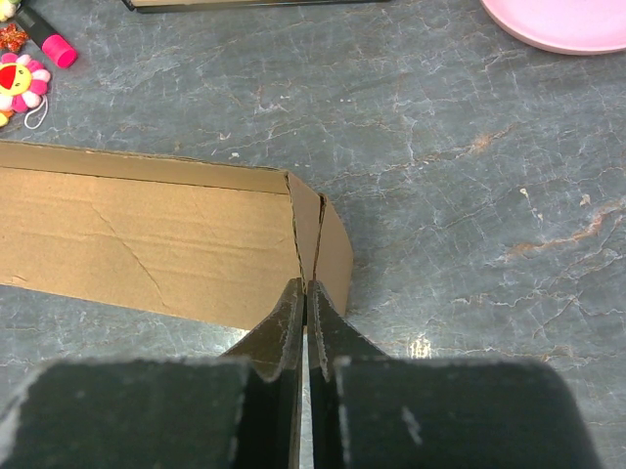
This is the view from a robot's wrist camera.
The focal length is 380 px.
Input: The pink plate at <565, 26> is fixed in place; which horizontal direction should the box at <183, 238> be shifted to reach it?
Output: right
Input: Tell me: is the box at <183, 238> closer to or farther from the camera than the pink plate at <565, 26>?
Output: closer
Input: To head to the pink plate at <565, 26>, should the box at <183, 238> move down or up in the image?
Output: up
